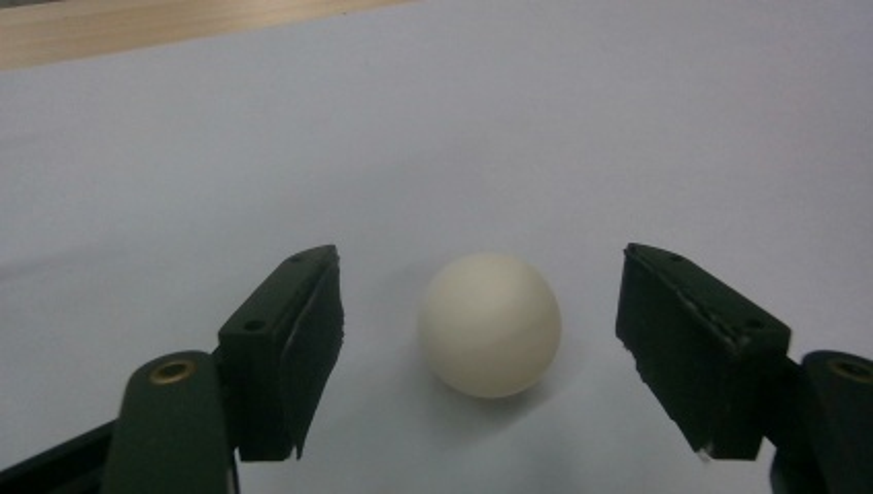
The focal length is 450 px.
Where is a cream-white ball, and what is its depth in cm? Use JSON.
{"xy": [491, 322], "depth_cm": 11.2}
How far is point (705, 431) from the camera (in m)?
0.073
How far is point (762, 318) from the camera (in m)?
0.070
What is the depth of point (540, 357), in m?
0.117
